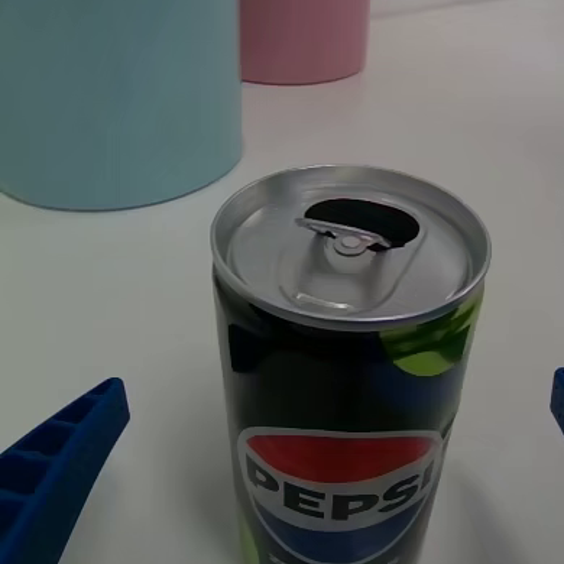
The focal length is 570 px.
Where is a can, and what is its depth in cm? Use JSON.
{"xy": [346, 334], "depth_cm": 9.0}
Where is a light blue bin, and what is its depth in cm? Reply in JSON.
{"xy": [119, 29], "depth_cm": 25.5}
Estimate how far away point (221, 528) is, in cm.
16.0
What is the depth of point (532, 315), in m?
0.24
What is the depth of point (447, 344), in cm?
9.8
